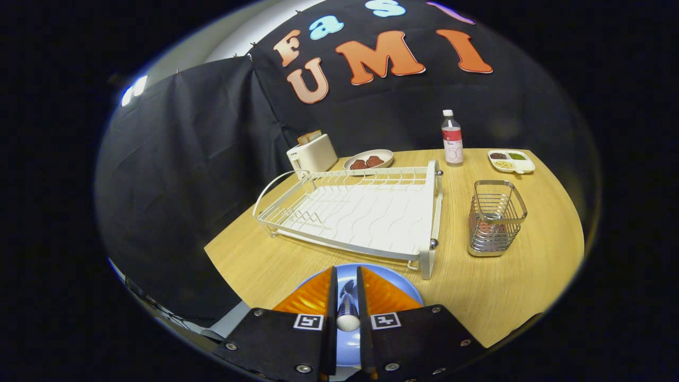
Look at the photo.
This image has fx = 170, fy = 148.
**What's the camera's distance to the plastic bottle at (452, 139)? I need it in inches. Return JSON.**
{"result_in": 15.4}

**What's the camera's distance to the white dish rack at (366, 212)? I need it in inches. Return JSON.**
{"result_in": 15.8}

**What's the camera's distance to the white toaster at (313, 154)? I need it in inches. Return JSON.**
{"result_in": 25.6}

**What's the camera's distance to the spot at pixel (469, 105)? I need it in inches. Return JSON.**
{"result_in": 17.4}

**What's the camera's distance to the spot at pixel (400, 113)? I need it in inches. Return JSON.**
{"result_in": 25.2}

